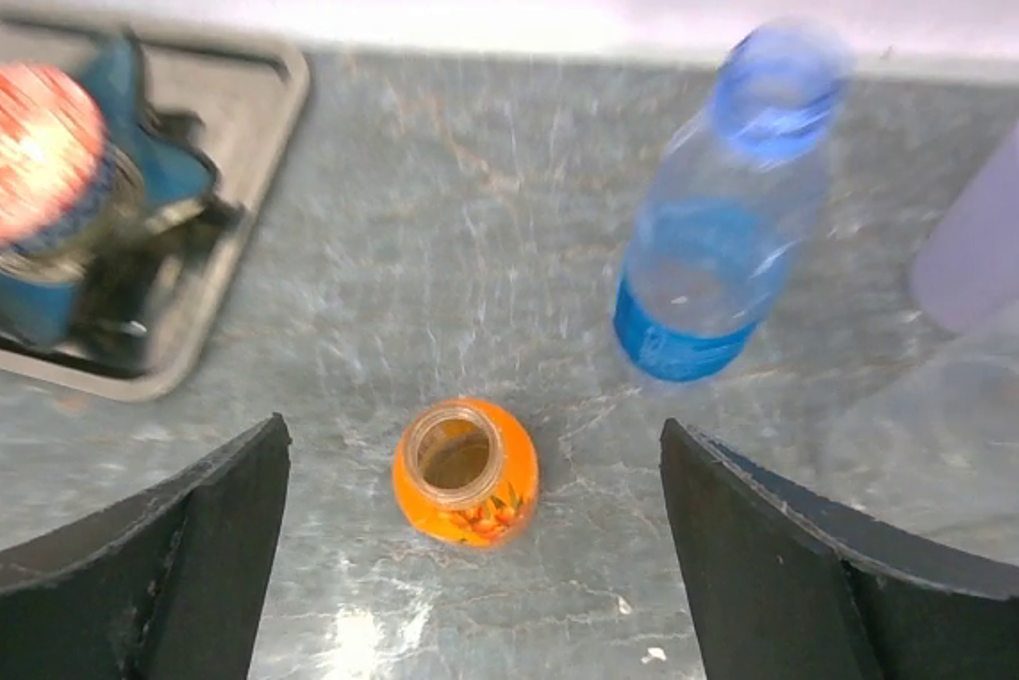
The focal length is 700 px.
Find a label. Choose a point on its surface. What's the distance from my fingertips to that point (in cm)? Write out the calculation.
Where the fingertips would meet: at (474, 438), depth ≈ 14.9 cm
Label: at (671, 356), depth ≈ 30.0 cm
Ahead = object depth − fingertip depth = 30.0 − 14.9 = 15.1 cm
Right of the fingertips ≈ 8.3 cm
Down from the fingertips ≈ -1.4 cm
Total distance = √(ahead² + right² + down²) = √(15.1² + 8.3² + (-1.4)²) = 17.3 cm
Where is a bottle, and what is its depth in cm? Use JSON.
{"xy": [734, 197], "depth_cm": 21.3}
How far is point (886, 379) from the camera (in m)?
0.368
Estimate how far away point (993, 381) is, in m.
0.360
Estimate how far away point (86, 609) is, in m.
0.073
